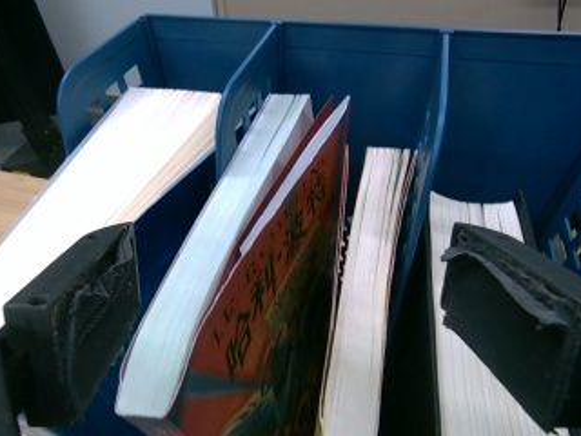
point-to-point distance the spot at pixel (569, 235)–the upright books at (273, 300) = 15.8 cm
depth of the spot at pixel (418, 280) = 18.2 cm
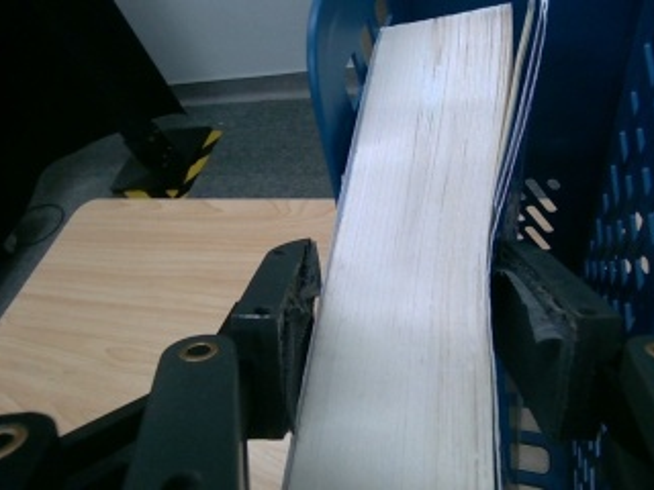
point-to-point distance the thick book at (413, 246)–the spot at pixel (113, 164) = 184.9 cm
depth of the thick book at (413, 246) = 8.6 cm
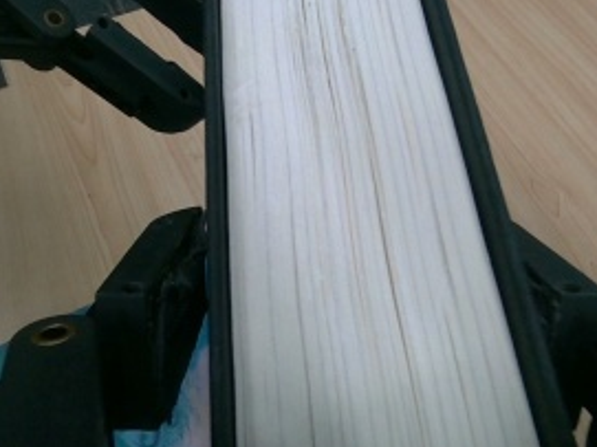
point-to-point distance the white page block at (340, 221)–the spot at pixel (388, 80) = 2.8 cm
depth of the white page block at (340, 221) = 7.0 cm
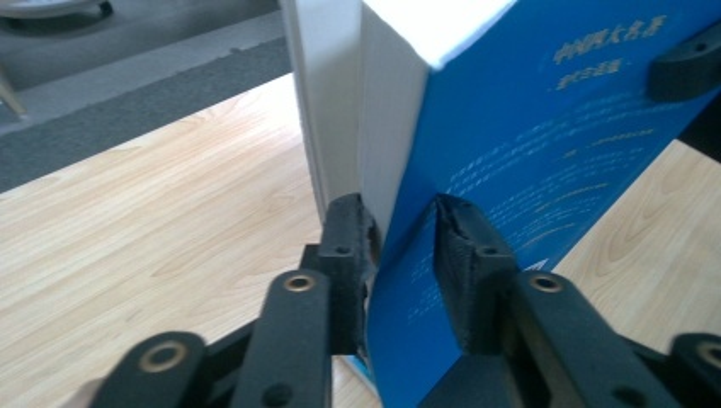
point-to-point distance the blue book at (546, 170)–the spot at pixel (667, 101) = 4.5 cm
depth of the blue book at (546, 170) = 15.0 cm
